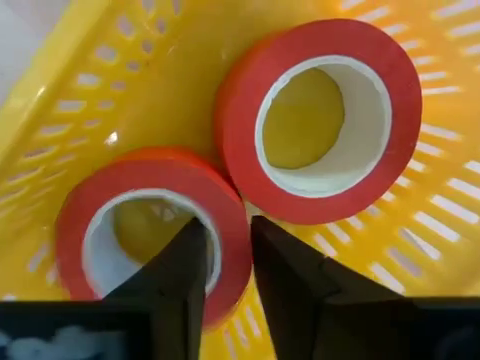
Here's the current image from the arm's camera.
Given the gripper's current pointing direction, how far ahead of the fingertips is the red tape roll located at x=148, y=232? 1.6 cm.
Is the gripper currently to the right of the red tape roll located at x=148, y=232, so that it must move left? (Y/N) Y.
